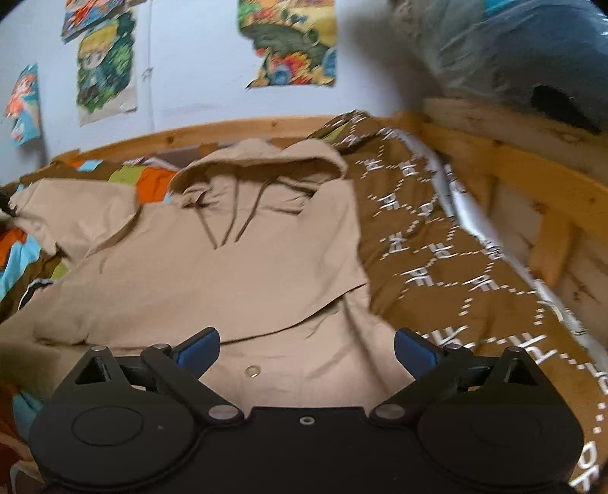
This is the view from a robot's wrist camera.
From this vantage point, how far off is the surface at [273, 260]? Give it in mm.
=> 379 mm or so.
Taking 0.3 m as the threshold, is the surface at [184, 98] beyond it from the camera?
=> yes
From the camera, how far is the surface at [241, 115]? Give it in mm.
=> The surface at [241, 115] sits about 685 mm away.
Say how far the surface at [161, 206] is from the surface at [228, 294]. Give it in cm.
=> They're about 29 cm apart.
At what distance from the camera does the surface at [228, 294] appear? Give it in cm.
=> It's roughly 34 cm from the lens.
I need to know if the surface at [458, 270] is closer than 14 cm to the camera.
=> no
